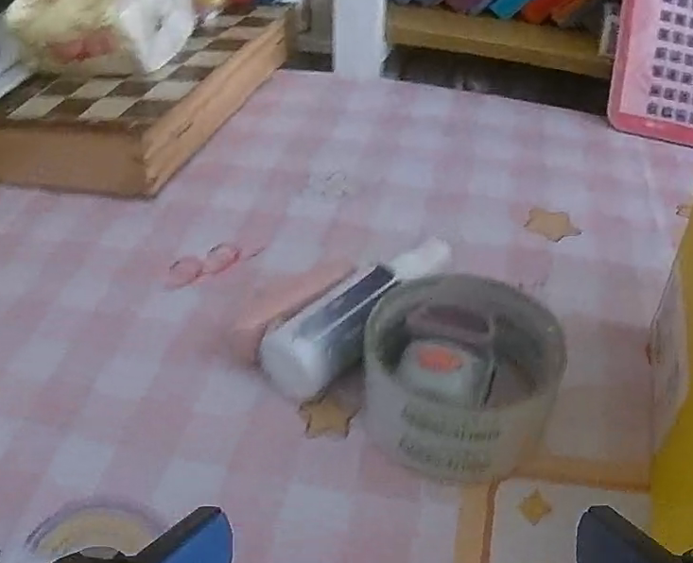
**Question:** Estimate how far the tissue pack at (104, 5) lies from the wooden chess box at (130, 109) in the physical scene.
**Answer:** My estimate is 8.3 centimetres.

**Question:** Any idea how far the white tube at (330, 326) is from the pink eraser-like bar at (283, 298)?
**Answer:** Straight line: 4.1 centimetres.

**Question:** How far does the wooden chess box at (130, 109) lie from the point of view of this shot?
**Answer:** Maybe 43.8 centimetres.

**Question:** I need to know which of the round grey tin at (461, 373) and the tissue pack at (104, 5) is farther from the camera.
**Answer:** That would be the tissue pack.

